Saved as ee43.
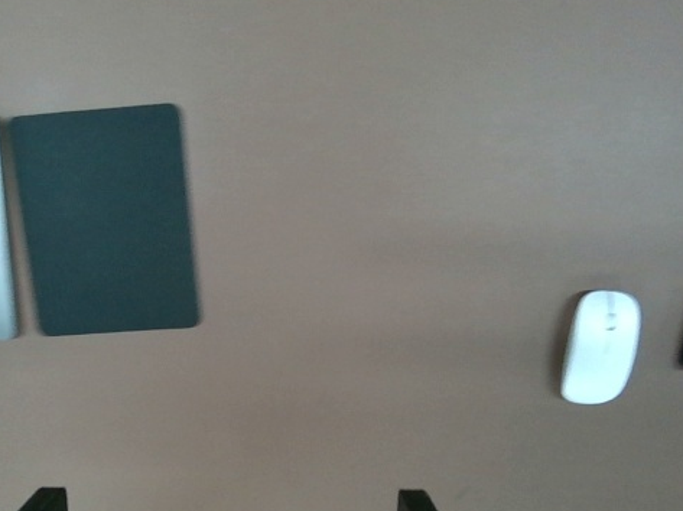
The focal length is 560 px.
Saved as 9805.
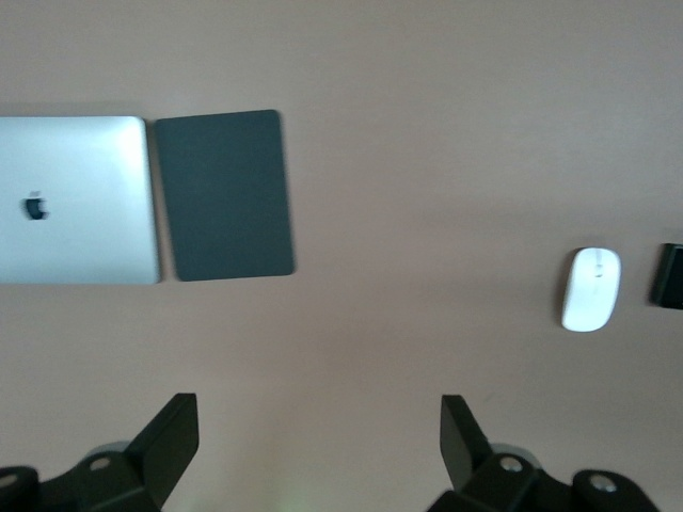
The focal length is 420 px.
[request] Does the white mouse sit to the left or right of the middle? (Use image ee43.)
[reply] Right.
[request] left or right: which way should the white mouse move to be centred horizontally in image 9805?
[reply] Left.
